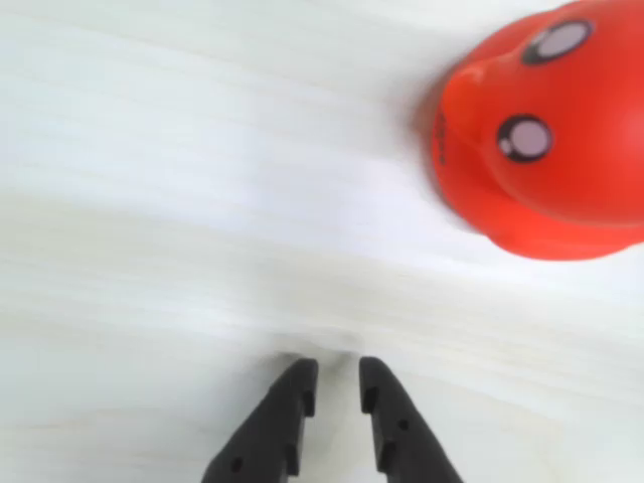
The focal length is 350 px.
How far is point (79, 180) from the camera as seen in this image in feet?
0.324

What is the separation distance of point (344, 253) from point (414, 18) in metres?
0.063

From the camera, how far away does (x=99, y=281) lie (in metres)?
0.102

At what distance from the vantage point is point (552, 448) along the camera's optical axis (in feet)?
0.356

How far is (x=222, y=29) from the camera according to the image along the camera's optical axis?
9.2 cm

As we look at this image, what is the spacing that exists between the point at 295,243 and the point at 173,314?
42 mm

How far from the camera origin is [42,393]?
10.4cm

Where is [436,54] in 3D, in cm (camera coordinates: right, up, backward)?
(3.7, 5.5, -9.2)

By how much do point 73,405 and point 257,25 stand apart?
11.9 cm

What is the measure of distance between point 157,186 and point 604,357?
14.4cm

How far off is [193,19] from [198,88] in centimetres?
1.7

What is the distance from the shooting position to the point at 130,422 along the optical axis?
10.5 cm

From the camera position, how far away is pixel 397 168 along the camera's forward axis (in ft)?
0.321

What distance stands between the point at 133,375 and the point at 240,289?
0.041 meters

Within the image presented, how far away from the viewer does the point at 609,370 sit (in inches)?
4.22

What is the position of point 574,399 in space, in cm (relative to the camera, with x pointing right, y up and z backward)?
(8.7, -4.2, -10.8)

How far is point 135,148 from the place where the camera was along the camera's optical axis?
0.097m

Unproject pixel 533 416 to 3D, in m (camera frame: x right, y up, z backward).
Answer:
(0.074, -0.047, -0.108)
